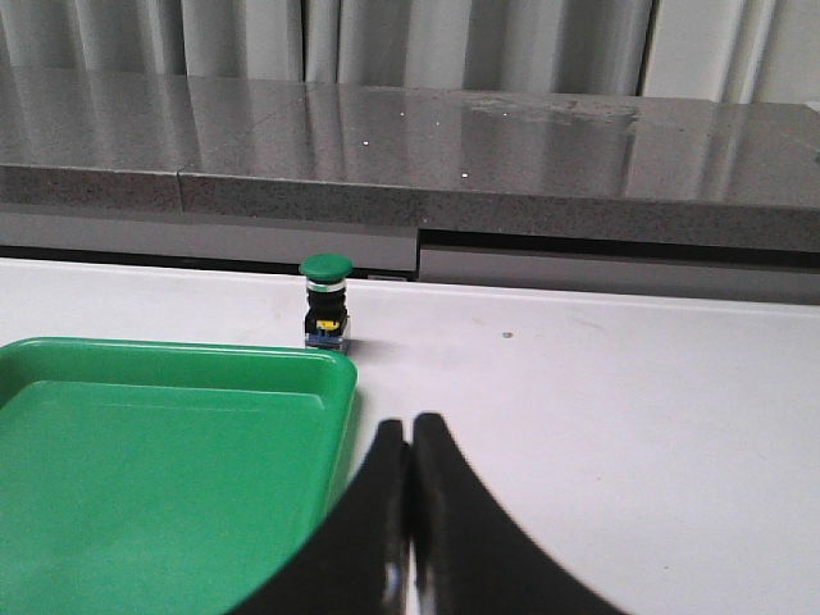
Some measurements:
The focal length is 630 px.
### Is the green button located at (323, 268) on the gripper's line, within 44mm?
Nope.

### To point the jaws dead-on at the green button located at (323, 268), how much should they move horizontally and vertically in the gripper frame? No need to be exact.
0.06m to the left, 0.07m down.

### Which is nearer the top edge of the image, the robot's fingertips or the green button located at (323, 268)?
The green button located at (323, 268).

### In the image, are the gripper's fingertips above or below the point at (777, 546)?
Above.

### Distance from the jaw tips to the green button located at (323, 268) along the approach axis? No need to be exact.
About 0.34m.

